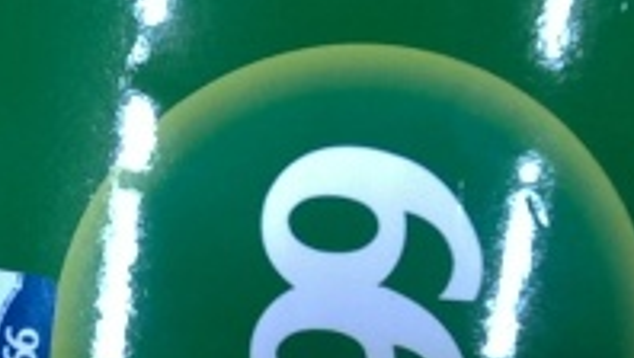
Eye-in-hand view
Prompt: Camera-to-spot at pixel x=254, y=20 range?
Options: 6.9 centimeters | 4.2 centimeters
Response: 6.9 centimeters

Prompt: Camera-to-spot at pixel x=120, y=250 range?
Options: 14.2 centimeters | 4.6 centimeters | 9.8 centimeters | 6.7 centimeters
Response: 6.7 centimeters

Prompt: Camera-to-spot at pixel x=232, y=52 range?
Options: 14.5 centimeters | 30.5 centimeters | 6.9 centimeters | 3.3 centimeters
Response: 6.9 centimeters

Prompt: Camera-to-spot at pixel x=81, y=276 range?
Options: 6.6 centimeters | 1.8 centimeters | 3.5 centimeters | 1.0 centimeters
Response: 6.6 centimeters

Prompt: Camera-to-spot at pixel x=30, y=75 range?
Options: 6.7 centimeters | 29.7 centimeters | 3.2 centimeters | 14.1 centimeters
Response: 6.7 centimeters

